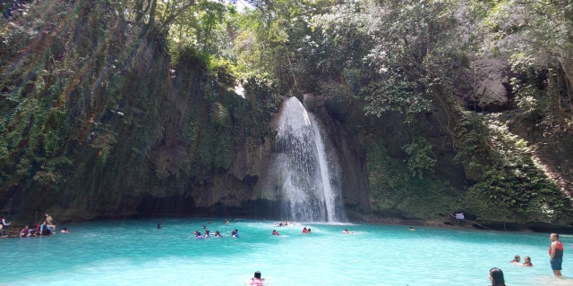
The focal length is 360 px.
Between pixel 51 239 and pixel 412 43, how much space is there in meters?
18.8

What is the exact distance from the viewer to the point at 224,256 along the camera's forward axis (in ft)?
33.6

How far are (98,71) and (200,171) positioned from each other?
7.19 metres

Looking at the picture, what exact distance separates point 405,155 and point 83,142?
53.7ft

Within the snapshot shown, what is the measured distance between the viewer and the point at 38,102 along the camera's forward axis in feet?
42.3

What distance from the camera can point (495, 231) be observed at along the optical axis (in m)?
17.2

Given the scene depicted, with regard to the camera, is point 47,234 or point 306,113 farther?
point 306,113

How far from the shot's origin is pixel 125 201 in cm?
1897

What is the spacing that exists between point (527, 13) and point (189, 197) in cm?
1914

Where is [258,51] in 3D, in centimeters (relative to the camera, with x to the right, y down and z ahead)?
(-198, -644, 2492)

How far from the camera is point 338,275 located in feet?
27.5

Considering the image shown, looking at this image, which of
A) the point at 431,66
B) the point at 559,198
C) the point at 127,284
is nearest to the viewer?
the point at 127,284

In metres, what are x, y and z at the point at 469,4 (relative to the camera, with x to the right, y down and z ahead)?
(9.42, -7.17, 18.28)

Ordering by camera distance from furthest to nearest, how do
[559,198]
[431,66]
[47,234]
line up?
1. [431,66]
2. [559,198]
3. [47,234]

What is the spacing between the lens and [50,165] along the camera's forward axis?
13.1m

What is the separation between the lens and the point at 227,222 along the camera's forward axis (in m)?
18.5

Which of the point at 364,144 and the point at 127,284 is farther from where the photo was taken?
the point at 364,144

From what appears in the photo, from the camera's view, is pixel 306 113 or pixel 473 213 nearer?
pixel 473 213

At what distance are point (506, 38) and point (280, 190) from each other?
43.7 feet

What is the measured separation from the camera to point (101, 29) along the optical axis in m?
15.3

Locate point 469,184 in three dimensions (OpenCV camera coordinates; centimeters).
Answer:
(980, 223, 1900)

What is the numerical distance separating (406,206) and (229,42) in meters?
20.6

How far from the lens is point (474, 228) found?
18172 mm
